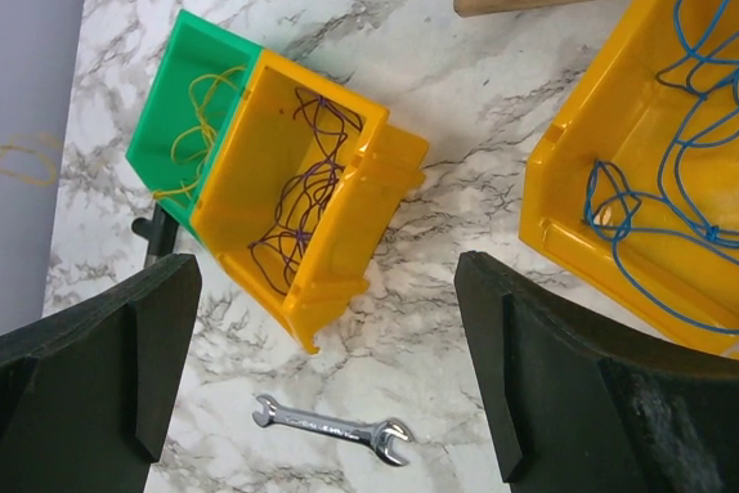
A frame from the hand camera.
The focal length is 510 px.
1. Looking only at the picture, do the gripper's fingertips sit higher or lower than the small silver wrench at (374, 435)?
higher
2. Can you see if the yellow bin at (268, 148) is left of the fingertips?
yes
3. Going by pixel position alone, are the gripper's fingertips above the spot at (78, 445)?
yes
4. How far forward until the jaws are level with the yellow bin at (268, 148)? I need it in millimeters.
198
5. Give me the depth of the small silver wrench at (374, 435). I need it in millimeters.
352
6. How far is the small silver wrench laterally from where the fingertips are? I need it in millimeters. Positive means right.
+25
